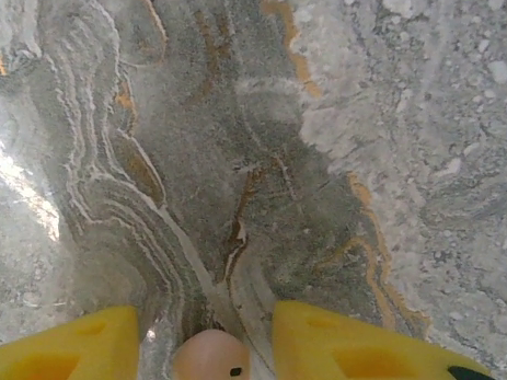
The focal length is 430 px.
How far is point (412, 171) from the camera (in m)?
0.083
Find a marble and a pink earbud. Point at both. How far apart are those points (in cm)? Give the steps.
Marble: pixel (193, 111), depth ≈ 8.0 cm
Pink earbud: pixel (212, 363), depth ≈ 8.7 cm
Difference in the image plane ≈ 5.1 cm
Depth difference = 8.7 - 8.0 = 0.7 cm
Distance = √(difference in the image plane² + depth difference²) = √(5.1² + 0.7²) = 5.1 cm
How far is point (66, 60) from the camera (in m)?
0.078
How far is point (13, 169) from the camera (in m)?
0.084
